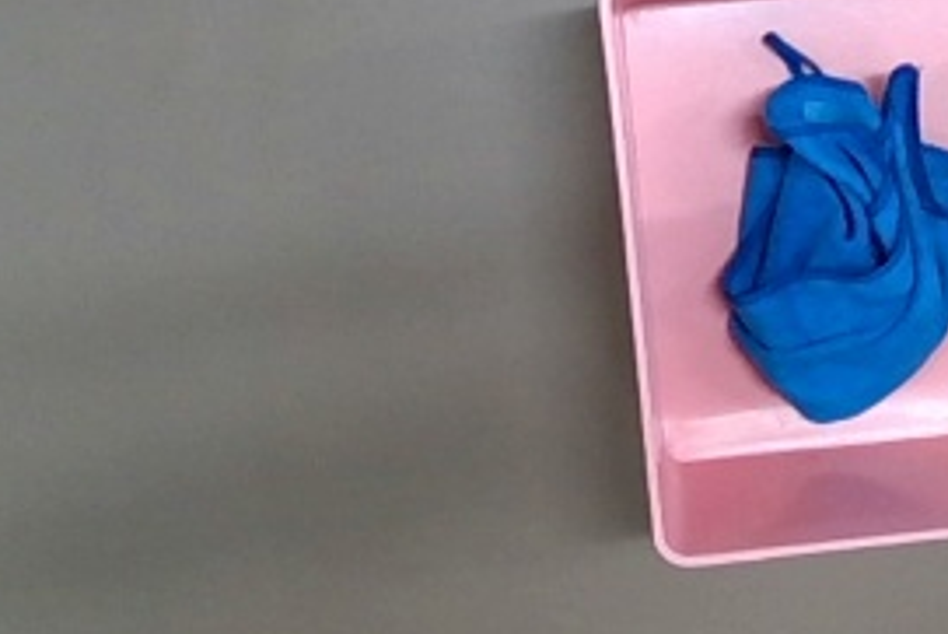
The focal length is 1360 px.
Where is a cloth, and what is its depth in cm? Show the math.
Location: (844, 274)
Edges: (821, 422), (885, 81)
Apparent size = √((885 − 821)² + (422 − 81)²) = 347 px
Real size ≈ 15.7 cm
Distance = focal length × real size ÷ apparent size = 1360 × 15.7 ÷ 347 = 61.5 cm
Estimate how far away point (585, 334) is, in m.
0.63
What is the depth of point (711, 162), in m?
0.62
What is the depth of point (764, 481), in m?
0.61
